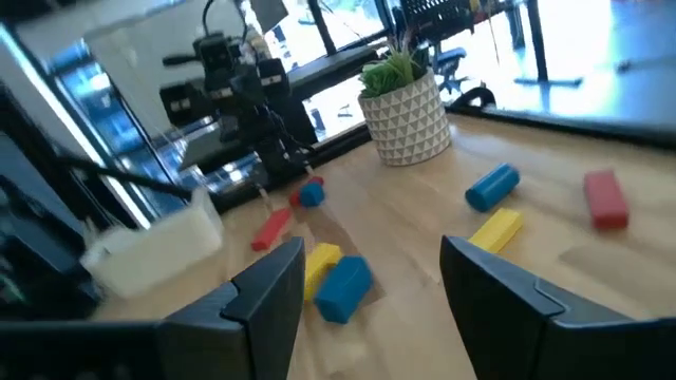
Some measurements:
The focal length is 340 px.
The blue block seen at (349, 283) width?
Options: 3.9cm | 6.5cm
3.9cm
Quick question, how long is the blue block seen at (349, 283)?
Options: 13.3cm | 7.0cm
7.0cm
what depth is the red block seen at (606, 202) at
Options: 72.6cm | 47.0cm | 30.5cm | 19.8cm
30.5cm
